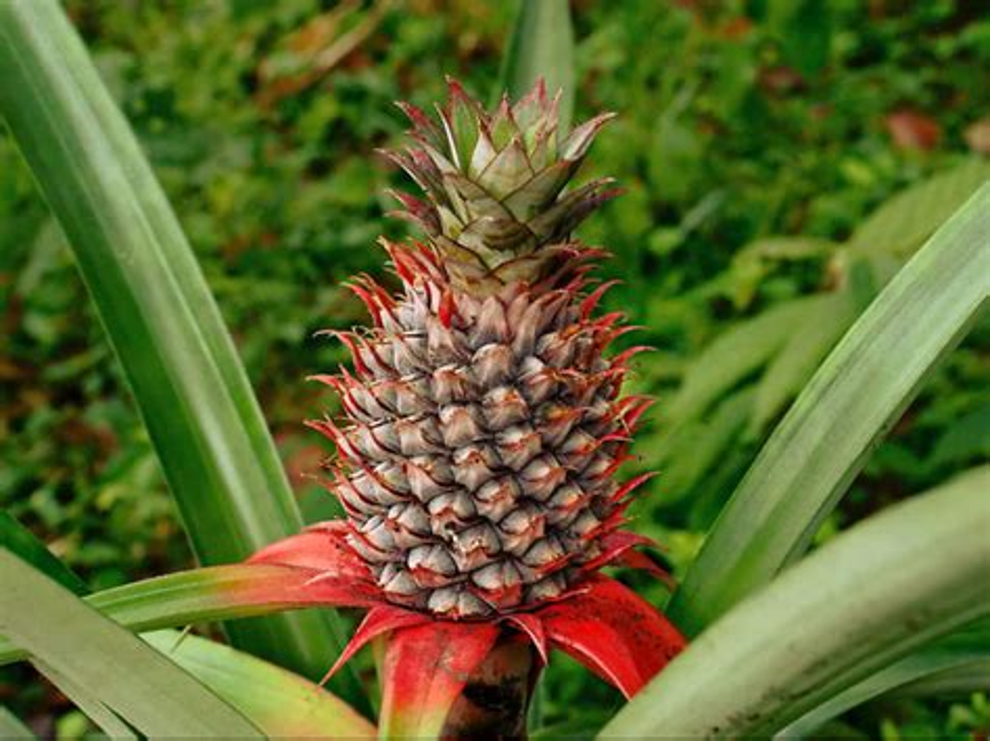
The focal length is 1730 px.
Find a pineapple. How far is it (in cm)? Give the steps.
Position in the image: (483, 439)
Opposite edges: (470, 733), (502, 107)
Size in the image = sqrt((502 - 470)^2 + (733 - 107)^2) = 627 px
Physical size ≈ 21.0 cm
Distance = focal length * physical size / size in the image = 1730 * 21.0 / 627 = 57.9 cm
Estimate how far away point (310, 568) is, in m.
0.599
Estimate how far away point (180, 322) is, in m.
0.672
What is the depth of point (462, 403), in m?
0.579
